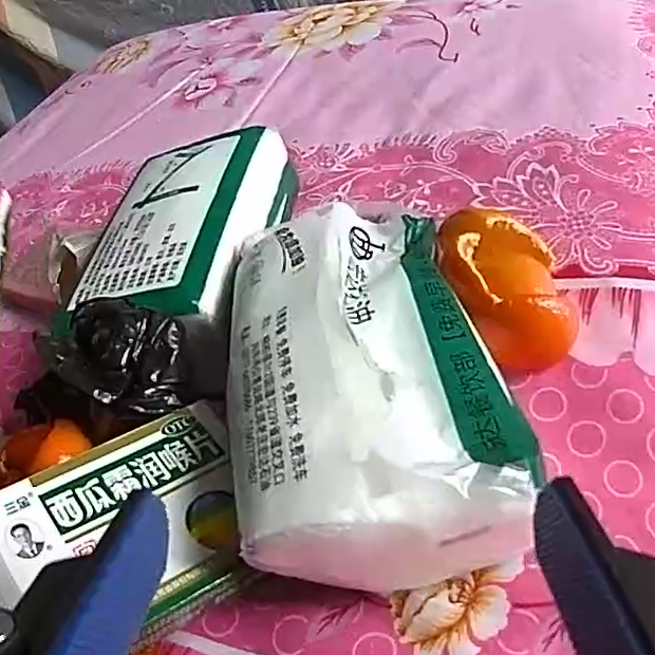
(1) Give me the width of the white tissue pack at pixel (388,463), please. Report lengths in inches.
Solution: 3.5 inches
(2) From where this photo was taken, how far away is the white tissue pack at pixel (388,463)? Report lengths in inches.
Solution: 6.6 inches
